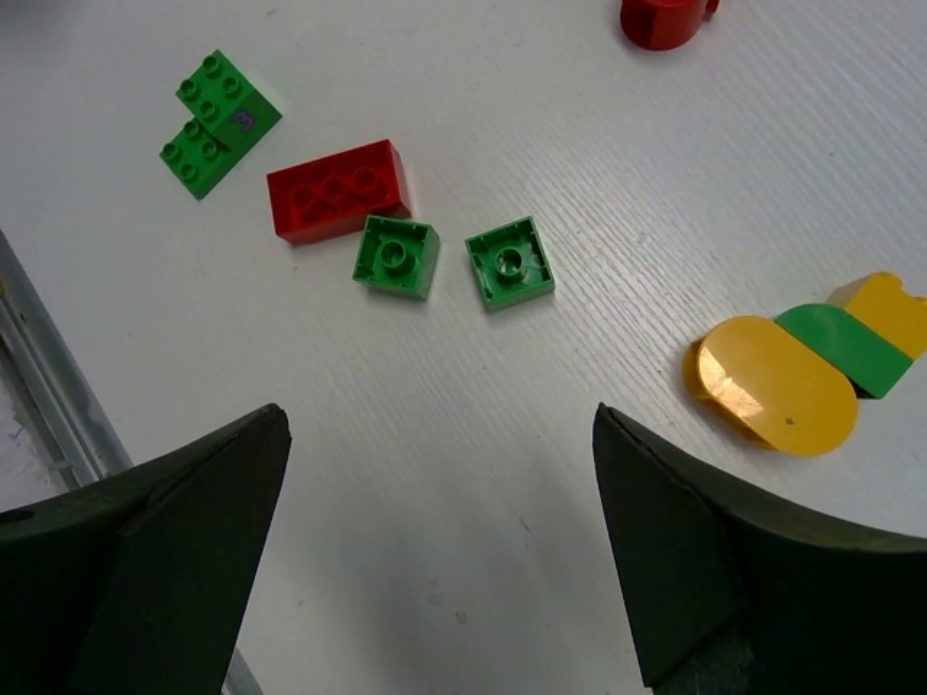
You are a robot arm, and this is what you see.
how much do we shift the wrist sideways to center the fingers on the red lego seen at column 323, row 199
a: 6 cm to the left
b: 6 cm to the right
a
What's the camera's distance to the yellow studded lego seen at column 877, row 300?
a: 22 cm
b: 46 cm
a
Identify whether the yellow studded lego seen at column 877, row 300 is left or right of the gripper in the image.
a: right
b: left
a
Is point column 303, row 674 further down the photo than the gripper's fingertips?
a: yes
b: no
a
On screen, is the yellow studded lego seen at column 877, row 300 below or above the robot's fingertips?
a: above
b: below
a
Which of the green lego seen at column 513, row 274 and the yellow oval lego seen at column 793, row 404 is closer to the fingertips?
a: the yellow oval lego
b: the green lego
b
